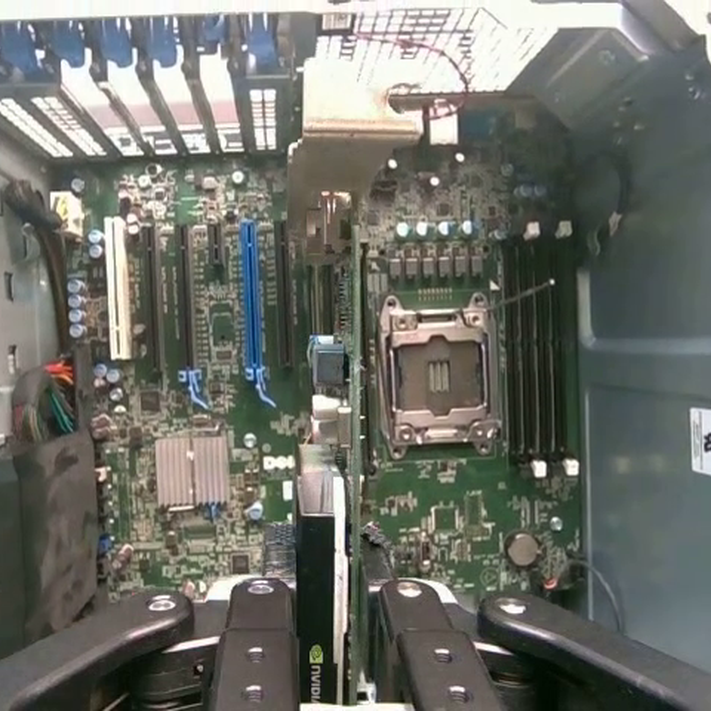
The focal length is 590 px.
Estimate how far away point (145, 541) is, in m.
0.369
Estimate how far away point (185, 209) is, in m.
0.366
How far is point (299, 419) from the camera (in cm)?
36.9
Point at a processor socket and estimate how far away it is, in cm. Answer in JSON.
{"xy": [437, 351], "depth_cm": 36.8}
